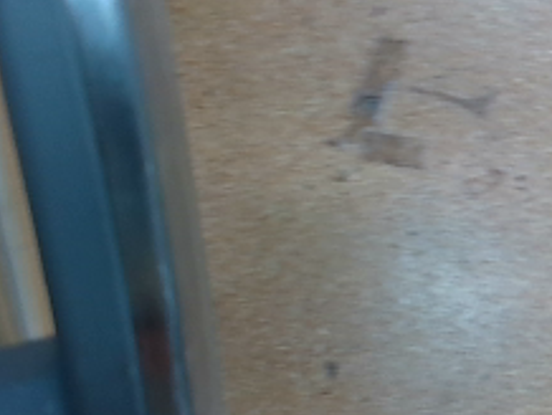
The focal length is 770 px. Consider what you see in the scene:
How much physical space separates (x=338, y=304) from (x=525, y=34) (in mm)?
118

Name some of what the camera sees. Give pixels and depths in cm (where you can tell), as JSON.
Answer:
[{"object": "shiny handle bar", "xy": [115, 244]}, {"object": "brown table", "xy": [469, 269], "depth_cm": 28.6}]

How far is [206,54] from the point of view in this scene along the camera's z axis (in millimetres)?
284

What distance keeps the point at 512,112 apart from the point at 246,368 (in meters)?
0.140

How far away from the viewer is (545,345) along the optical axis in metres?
0.287

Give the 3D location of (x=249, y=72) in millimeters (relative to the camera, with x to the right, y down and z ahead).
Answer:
(-10, -49, 283)

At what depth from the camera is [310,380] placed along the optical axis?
30.2cm

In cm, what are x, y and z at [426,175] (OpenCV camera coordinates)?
(5.5, -1.2, 28.1)

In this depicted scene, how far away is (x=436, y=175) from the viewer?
0.281 metres

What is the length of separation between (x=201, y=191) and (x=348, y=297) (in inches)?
2.72

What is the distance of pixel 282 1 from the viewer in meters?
0.277

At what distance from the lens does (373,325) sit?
0.967ft

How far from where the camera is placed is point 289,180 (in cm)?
28.9

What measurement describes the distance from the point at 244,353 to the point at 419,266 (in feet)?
0.251

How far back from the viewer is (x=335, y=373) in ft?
0.986
